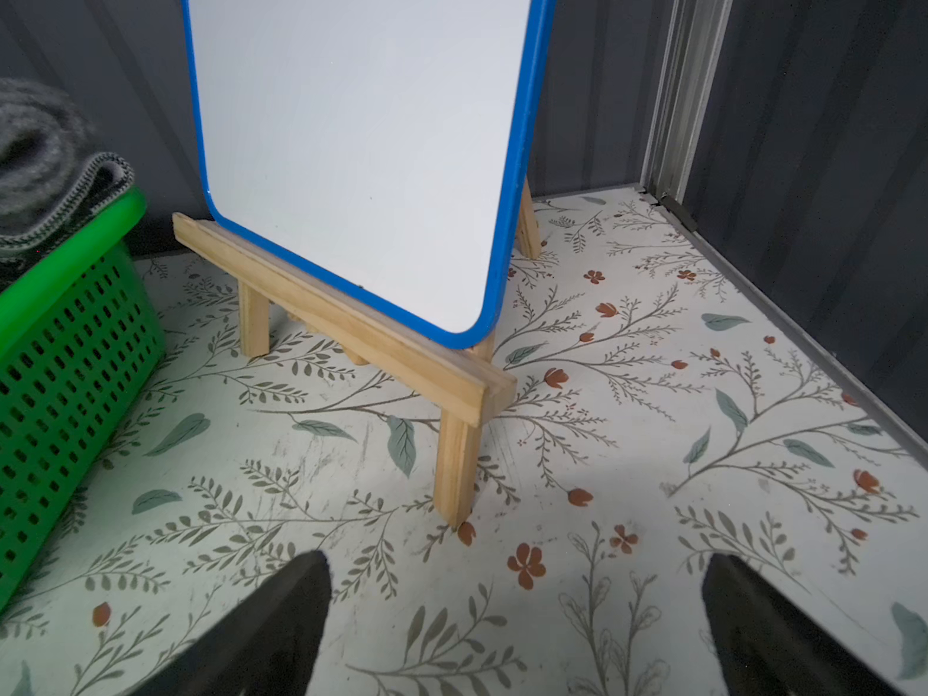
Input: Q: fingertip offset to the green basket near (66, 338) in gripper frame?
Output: left: 22.0 cm, then up: 0.7 cm, then forward: 10.8 cm
